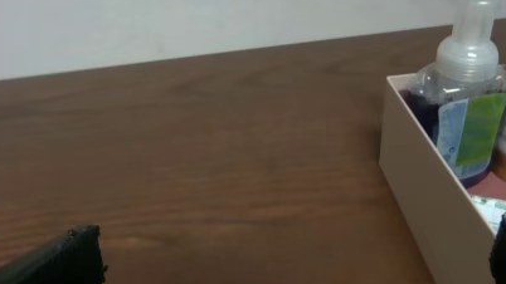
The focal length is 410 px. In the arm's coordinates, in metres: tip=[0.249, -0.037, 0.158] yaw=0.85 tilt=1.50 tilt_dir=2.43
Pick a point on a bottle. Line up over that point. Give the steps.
Bottle: at (460, 87)
Where the gripper would land: below the image
Error right in the image: about 0.120 m
Error up in the image: about 0.191 m
Image right, in the arm's axes = (cos(yaw), sin(yaw)) = (cos(0.85), sin(0.85)) = (0.660, 0.751)
Image up, in the arm's axes = (-sin(yaw), cos(yaw)) = (-0.751, 0.660)
Move = error right * image right + error up * image up = 0.120 * (0.660, 0.751) + 0.191 * (-0.751, 0.660) = (-0.064, 0.216) m
Goal = tip + move = (0.249, -0.037) + (-0.064, 0.216) = (0.185, 0.179) m
Length of the move = sqrt((-0.064)^2 + 0.216^2) = 0.225 m
Lined up before moving (within 0.02 m)? 0.225 >= 0.02, so no
